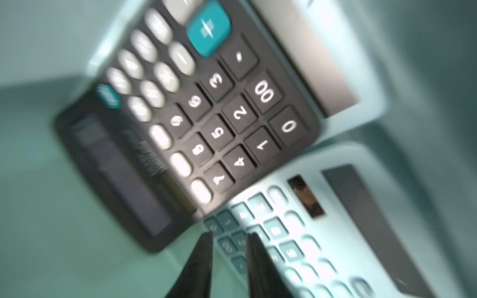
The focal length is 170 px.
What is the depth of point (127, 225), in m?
0.129
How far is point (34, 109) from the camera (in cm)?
10.5
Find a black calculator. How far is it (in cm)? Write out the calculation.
Pixel: (197, 79)
Edges: (140, 135), (276, 44)
Size in the image = √((276 - 140)² + (135 - 44)²) = 164 px
Real size ≈ 10.2 cm
Depth = focal length × real size / size in the image = 170 × 10.2 / 164 = 10.6 cm
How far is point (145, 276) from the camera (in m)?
0.125
